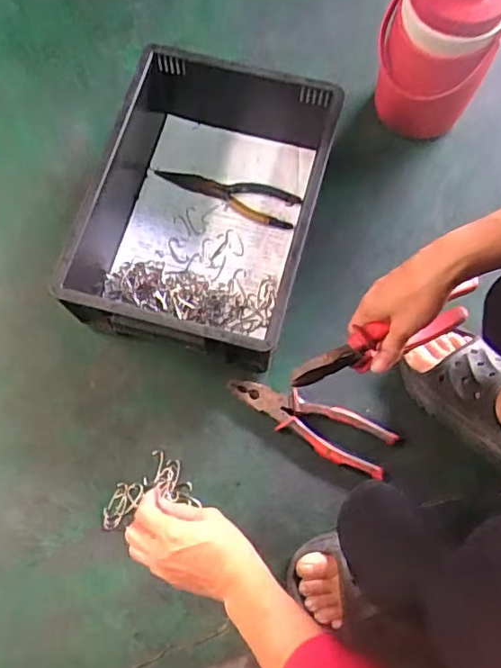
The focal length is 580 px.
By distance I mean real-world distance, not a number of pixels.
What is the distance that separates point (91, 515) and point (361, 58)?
82.0 centimetres

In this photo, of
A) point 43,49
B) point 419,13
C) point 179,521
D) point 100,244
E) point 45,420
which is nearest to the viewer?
point 179,521

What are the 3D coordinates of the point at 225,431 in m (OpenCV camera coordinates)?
(-0.029, 0.114, 0.673)

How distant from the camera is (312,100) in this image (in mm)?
699

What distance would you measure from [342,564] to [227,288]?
0.345 meters

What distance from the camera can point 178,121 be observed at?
0.786 m

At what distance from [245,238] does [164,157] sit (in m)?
0.158

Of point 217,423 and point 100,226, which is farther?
point 100,226

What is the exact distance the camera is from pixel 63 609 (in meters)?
0.608

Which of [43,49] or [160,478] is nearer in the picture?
[160,478]

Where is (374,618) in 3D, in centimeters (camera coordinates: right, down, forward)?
(12.0, 27.5, 55.4)

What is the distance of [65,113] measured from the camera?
0.810 metres

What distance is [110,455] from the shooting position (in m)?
0.667

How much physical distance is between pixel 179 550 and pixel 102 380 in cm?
26.6

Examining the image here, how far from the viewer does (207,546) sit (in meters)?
0.485

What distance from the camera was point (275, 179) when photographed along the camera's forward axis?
76.8 centimetres

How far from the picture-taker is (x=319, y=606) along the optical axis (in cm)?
59.2

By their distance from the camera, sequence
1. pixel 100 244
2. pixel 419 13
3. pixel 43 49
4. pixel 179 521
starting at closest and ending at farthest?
pixel 179 521 < pixel 419 13 < pixel 100 244 < pixel 43 49

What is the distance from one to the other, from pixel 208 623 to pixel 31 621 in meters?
0.187

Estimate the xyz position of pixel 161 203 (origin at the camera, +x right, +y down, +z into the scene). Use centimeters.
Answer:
(-11.6, -17.0, 76.1)

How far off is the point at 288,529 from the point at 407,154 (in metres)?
0.521

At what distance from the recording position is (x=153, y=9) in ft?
2.901
